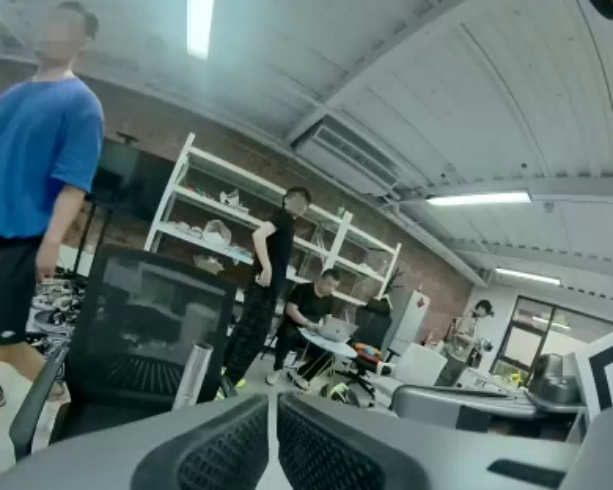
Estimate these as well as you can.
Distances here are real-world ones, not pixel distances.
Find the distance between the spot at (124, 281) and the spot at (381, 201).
4.18 metres

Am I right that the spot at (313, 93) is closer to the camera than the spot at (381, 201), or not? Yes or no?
Yes

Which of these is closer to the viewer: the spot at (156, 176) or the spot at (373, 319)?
The spot at (156, 176)

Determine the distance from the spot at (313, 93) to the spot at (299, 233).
1.90 metres

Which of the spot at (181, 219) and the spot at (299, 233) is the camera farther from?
The spot at (299, 233)

